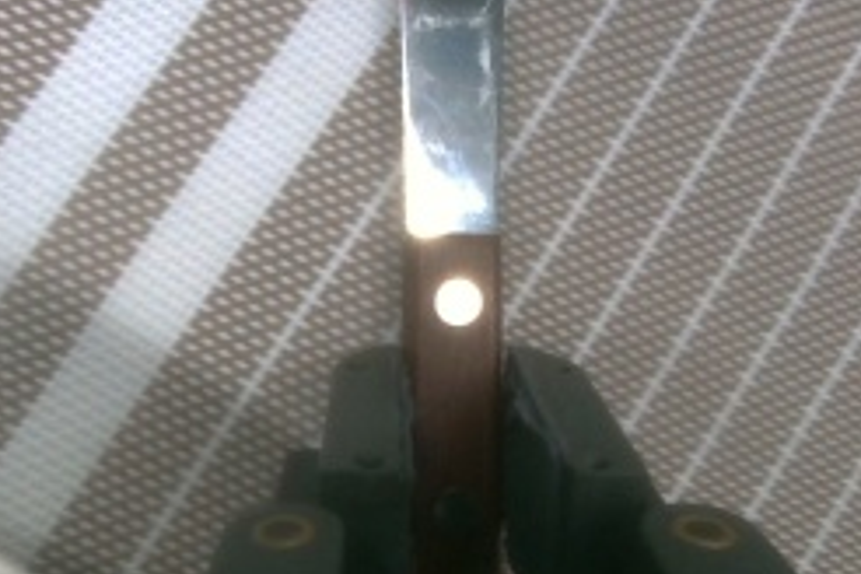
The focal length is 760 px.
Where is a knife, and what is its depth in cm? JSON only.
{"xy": [449, 110], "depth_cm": 9.0}
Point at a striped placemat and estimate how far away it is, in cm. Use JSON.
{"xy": [778, 201], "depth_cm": 12.3}
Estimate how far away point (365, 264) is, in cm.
11.3
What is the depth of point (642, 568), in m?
0.067
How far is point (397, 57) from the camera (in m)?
0.106
